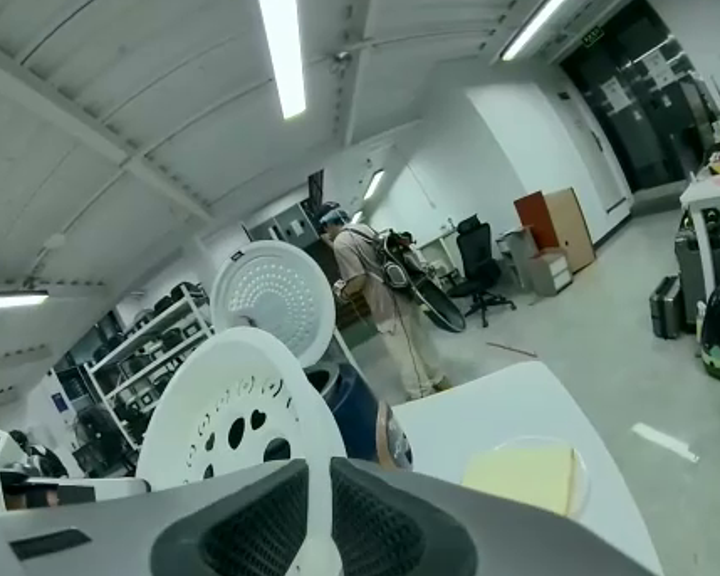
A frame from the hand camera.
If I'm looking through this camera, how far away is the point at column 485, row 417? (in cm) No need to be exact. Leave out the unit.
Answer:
40
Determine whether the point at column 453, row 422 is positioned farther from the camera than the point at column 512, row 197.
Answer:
No.
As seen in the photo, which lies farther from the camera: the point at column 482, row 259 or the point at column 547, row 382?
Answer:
point at column 482, row 259
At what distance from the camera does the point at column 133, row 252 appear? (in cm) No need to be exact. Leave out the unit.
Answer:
261
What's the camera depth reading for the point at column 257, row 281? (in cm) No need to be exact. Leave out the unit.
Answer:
47
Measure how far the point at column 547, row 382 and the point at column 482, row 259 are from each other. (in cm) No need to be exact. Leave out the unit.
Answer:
263
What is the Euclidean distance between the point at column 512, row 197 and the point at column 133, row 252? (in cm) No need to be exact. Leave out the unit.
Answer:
478
